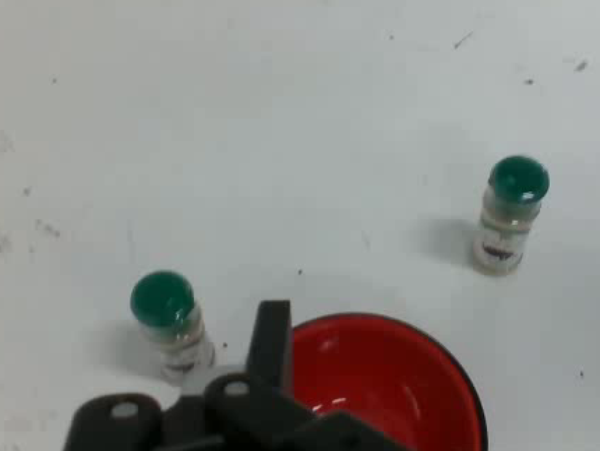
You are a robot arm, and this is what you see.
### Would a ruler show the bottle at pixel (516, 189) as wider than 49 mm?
Nope.

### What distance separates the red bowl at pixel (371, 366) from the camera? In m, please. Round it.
Estimated at 0.55 m.

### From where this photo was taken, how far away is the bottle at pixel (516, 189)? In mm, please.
Roughly 527 mm from the viewpoint.

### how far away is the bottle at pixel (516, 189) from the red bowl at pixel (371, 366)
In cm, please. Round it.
The distance is about 15 cm.

